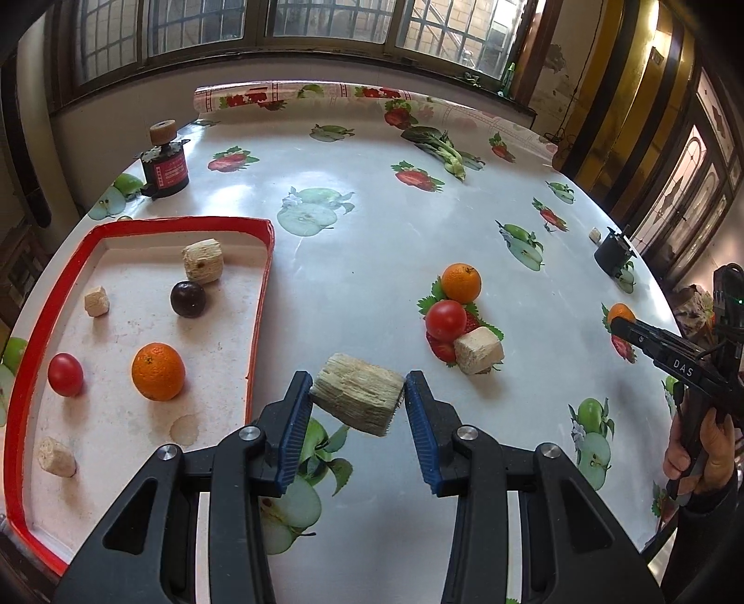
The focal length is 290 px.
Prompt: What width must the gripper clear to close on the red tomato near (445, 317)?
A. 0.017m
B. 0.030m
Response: B. 0.030m

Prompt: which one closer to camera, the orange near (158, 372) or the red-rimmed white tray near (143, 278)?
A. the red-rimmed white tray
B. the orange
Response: B. the orange

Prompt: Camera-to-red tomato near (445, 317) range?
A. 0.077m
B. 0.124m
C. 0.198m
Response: C. 0.198m

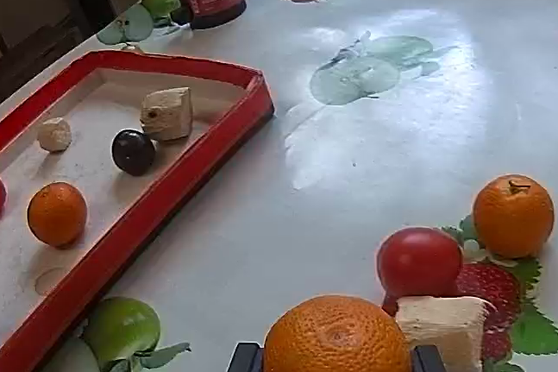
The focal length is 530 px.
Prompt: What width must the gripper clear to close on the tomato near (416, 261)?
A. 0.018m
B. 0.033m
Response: B. 0.033m

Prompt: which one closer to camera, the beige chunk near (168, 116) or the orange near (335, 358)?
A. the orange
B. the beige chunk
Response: A. the orange

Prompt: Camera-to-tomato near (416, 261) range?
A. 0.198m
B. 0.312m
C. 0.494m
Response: A. 0.198m

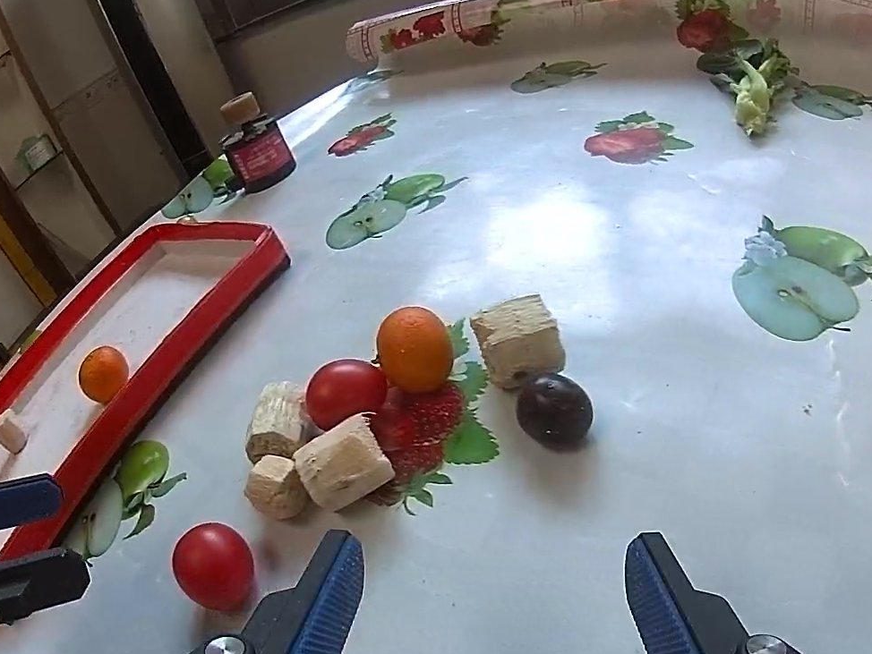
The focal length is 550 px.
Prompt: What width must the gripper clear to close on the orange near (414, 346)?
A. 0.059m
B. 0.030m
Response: B. 0.030m

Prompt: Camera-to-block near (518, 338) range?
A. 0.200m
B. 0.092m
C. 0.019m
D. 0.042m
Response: A. 0.200m

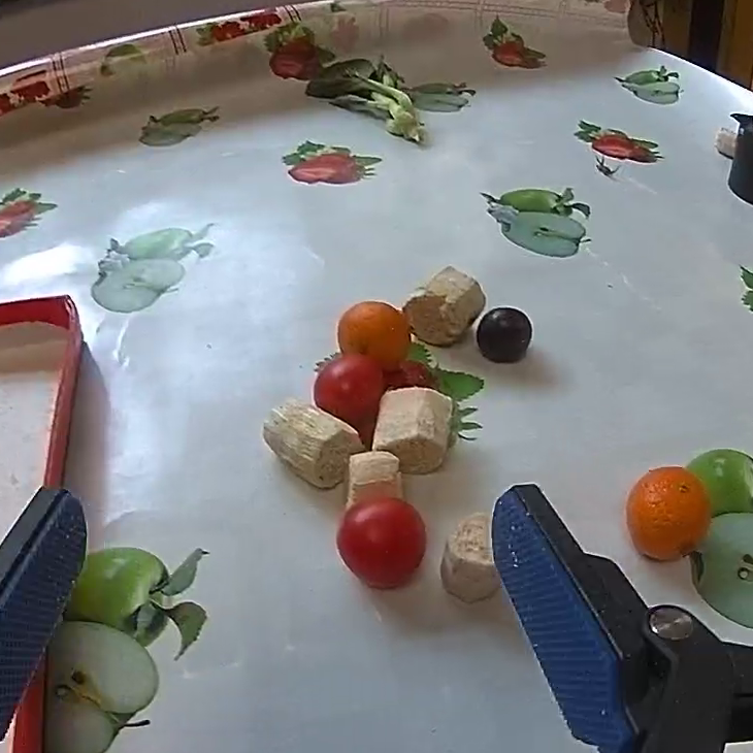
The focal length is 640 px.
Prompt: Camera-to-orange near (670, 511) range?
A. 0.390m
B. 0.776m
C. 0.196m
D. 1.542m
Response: C. 0.196m

